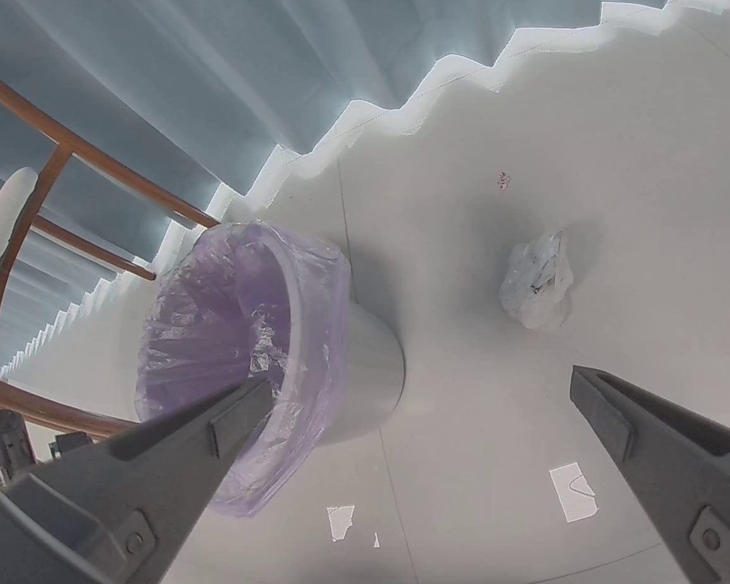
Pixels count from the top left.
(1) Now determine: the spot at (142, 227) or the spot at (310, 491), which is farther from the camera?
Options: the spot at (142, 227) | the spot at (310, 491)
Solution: the spot at (142, 227)
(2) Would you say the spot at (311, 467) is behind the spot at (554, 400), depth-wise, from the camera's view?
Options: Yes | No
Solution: Yes
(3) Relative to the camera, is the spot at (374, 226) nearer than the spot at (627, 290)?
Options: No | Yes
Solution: No
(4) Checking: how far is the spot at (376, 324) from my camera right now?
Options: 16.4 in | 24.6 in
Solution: 16.4 in
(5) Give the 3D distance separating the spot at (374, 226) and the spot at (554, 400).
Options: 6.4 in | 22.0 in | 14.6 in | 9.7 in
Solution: 14.6 in
